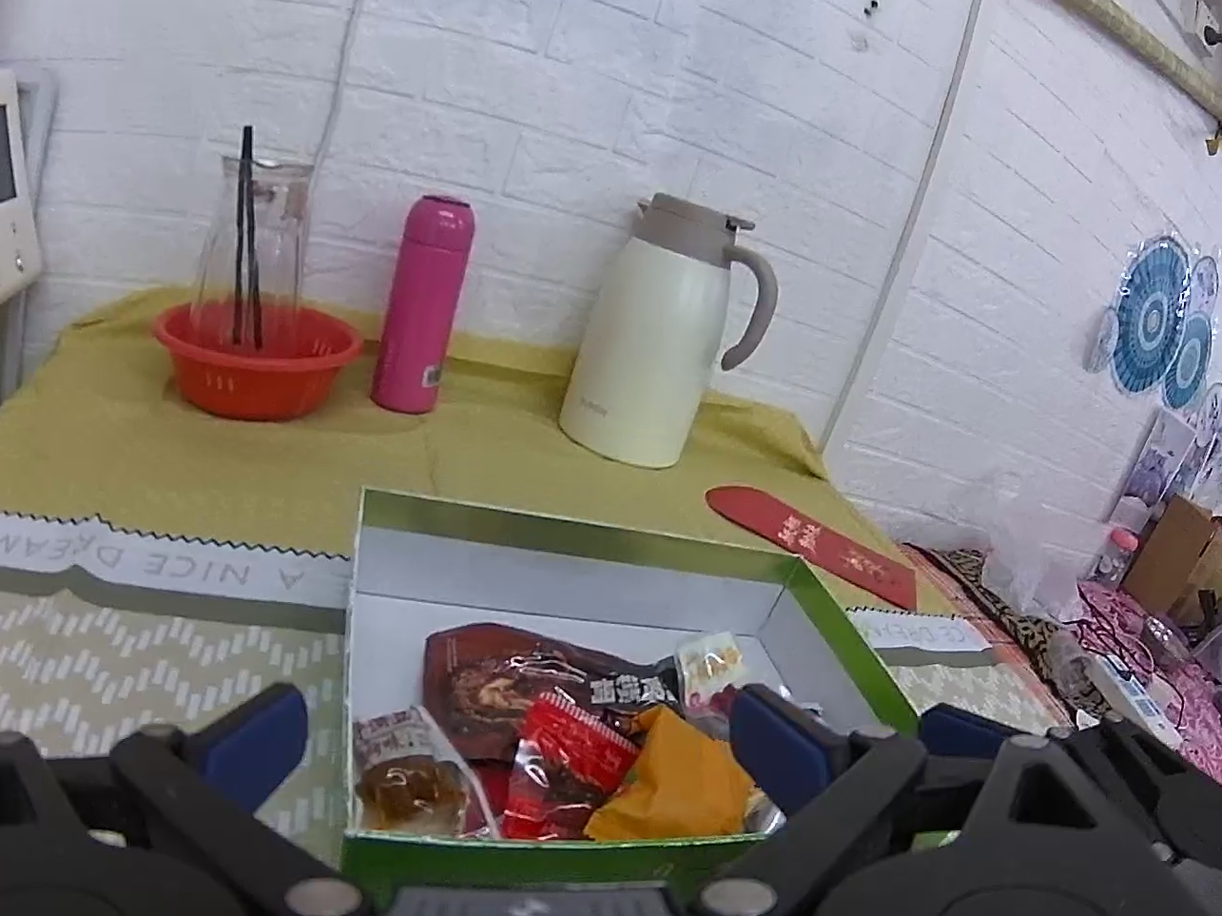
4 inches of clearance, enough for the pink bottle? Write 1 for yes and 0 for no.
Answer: 1
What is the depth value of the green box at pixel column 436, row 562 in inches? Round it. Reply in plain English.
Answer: It's roughly 15 inches from the lens.
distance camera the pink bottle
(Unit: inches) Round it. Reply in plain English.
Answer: Roughly 23 inches from the viewpoint.
